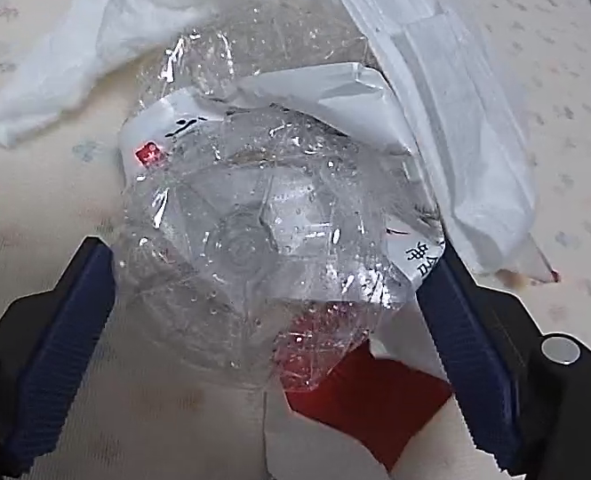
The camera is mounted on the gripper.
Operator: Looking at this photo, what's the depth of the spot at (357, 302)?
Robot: 105 millimeters
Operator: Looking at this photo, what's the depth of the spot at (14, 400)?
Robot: 71 millimeters
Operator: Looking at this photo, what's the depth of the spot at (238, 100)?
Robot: 120 millimeters
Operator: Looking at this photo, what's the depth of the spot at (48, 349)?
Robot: 81 millimeters
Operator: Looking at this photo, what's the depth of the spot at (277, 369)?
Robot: 123 millimeters
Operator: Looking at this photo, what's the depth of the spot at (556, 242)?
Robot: 200 millimeters
